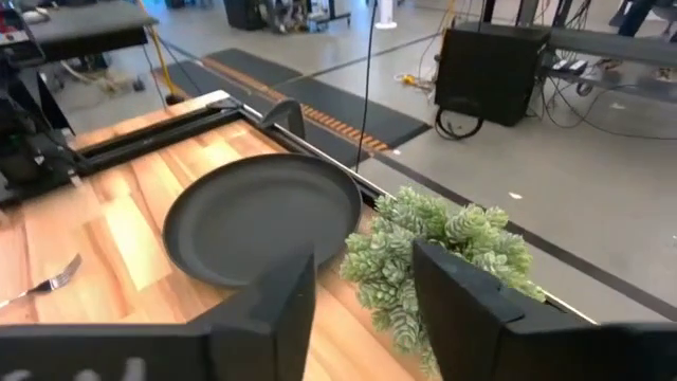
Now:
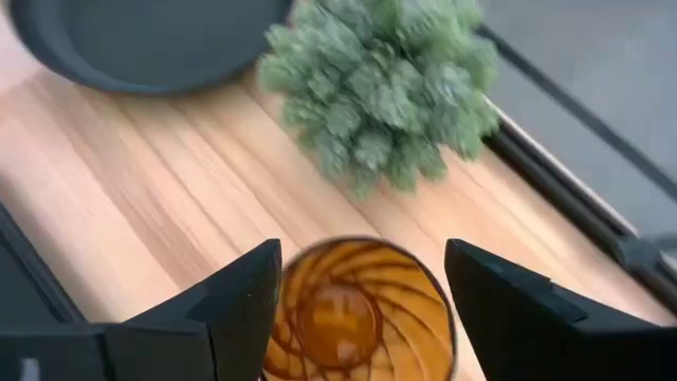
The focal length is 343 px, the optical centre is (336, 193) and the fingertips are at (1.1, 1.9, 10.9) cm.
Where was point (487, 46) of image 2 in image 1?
[517, 237]
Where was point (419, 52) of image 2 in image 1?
[465, 245]
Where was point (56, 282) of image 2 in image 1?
out of view
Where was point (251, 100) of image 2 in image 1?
[327, 292]
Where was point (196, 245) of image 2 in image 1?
out of view
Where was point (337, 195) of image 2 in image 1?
[408, 379]
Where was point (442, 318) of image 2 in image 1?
out of view
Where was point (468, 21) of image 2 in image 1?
[498, 223]
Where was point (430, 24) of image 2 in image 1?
[468, 225]
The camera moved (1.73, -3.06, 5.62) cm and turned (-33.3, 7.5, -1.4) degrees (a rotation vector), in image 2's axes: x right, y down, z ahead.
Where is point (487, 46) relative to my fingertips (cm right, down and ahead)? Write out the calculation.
In image 1: (517, 237)
Lens distortion: small, but the parallax is too slight for a reliable depth
Depth by eye ≈ 19.3 cm
Right of the camera ≈ 8.6 cm
Down from the camera ≈ -8.4 cm
From the fingertips = (right, down, depth) − fingertips = (8.6, -8.4, 19.3) − (1.1, 1.9, 10.9) = (7.5, -10.3, 8.4) cm
Between the fingers? no
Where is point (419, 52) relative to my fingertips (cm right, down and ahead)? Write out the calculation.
In image 1: (465, 245)
Lens distortion: small, but the parallax is too slight for a reliable depth
Depth by eye ≈ 18.8 cm
Right of the camera = (x − centre x) × depth / focal length = (419 − 336) × 18.8 / 343 = 4.5 cm
Down from the camera = (y − centre y) × depth / focal length = (52 − 193) × 18.8 / 343 = -7.7 cm
From the fingertips = (right, down, depth) − fingertips = (4.5, -7.7, 18.8) − (1.1, 1.9, 10.9) = (3.4, -9.6, 7.9) cm
Between the fingers? no
